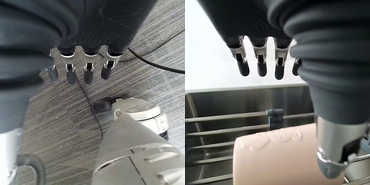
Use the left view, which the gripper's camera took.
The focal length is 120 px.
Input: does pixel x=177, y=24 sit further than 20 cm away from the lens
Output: Yes.
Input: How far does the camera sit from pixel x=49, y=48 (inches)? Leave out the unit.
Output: 2.4
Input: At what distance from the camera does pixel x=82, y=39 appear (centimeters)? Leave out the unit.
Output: 8.3
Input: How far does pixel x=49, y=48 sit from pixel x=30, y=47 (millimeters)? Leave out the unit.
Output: 13
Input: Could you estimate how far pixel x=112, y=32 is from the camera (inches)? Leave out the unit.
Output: 3.2
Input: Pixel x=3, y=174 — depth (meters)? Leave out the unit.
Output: 0.056
